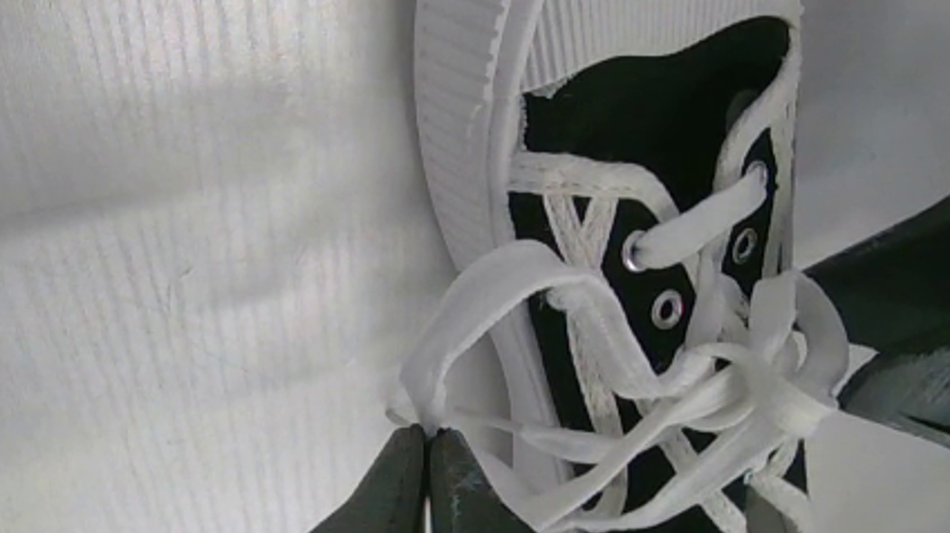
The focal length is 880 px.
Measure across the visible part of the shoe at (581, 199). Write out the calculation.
Physical size ≈ 8.7 cm
Opposite edges: (433, 199), (789, 199)
Size in the image = 789 - 433 = 356 px
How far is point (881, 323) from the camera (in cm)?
20.1
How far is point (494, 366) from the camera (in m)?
0.230
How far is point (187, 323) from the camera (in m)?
0.191
